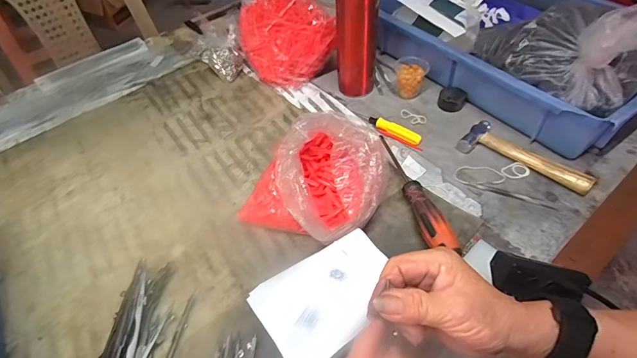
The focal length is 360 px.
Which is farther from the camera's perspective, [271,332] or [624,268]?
[624,268]

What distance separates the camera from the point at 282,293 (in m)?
0.348

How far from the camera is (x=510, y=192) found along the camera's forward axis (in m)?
0.450

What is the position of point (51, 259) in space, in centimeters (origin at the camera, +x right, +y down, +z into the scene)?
(-31.3, 9.5, 42.8)

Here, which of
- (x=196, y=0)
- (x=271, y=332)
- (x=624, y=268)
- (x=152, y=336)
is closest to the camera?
(x=271, y=332)

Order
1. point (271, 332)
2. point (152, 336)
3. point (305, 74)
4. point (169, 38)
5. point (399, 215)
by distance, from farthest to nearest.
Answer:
point (169, 38), point (305, 74), point (399, 215), point (152, 336), point (271, 332)

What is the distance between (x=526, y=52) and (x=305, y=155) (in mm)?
311

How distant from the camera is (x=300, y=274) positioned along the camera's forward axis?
360mm

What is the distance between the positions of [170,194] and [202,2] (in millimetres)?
2060

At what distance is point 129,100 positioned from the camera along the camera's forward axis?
1.944ft

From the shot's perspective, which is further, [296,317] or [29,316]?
[29,316]

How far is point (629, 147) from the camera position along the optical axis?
1.582ft

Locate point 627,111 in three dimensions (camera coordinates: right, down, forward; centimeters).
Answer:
(35.1, -7.7, 41.5)

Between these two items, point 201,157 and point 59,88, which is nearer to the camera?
point 201,157

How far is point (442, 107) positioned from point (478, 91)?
2.16 inches

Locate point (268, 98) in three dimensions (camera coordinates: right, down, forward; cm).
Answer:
(-8.3, -13.3, 60.0)

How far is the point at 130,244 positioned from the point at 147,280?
7.3 centimetres

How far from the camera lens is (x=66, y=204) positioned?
479mm

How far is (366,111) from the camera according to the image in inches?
22.09

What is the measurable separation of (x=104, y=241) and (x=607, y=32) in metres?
0.613

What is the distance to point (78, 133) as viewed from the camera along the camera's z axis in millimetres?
568

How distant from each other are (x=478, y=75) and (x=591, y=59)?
0.130 m

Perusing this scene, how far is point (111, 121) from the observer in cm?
57.5
